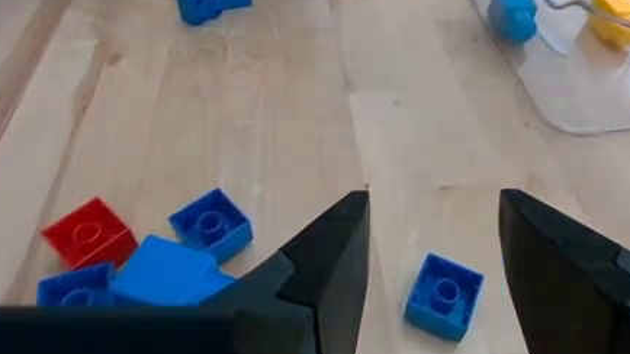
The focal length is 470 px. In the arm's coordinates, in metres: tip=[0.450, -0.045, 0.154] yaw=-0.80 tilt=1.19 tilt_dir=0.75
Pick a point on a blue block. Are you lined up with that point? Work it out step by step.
Blue block: pixel (444, 292)
Going straight down, the gripper lands: below the picture
Offset right in the picture ≈ 0.027 m
Offset up in the picture ≈ 0.056 m
Picture right, in the arm's axes = (cos(yaw), sin(yaw)) = (cos(-0.80), sin(-0.80)) = (0.697, -0.717)
Picture up, in the arm's axes = (-sin(yaw), cos(yaw)) = (0.717, 0.697)
Move = offset right * picture right + offset up * picture up = 0.027 * (0.697, -0.717) + 0.056 * (0.717, 0.697) = (0.059, 0.020) m
New position = tip + move = (0.450, -0.045) + (0.059, 0.020) = (0.509, -0.025) m
Length of the move = sqrt(0.059^2 + 0.020^2) = 0.062 m
Lined up (within 0.02 m)? 0.062 >= 0.02, so no
